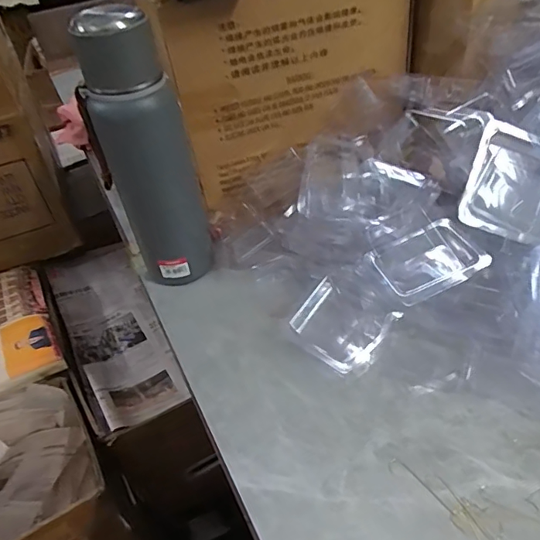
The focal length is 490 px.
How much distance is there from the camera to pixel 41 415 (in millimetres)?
889

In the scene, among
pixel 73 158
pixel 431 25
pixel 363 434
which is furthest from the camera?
pixel 73 158

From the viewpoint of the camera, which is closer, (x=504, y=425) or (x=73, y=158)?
(x=504, y=425)

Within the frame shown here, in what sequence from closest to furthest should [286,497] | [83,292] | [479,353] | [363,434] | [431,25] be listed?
[286,497] < [363,434] < [479,353] < [431,25] < [83,292]

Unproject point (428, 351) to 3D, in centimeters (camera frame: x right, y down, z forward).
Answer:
(15.3, 7.9, 46.1)

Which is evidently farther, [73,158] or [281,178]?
[73,158]

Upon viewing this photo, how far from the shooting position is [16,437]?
0.870 metres

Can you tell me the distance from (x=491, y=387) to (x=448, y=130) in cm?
25.7

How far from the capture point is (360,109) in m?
0.607

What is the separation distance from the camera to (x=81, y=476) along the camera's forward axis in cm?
104.1

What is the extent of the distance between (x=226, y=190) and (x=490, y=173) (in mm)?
320

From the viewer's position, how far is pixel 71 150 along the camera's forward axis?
161.0 centimetres

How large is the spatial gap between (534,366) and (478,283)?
9.2cm

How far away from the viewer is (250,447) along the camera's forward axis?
0.411 meters

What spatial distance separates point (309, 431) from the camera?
0.420 metres

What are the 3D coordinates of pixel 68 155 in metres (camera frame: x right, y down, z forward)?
(-0.637, -0.357, 1.599)

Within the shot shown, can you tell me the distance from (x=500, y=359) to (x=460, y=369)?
38 millimetres

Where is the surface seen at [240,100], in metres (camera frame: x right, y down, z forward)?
(-0.033, -0.192, 0.578)

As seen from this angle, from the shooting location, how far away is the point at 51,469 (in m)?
0.992

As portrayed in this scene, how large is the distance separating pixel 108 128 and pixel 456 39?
387mm

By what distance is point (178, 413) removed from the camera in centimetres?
84.5

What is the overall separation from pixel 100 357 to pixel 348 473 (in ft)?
2.512
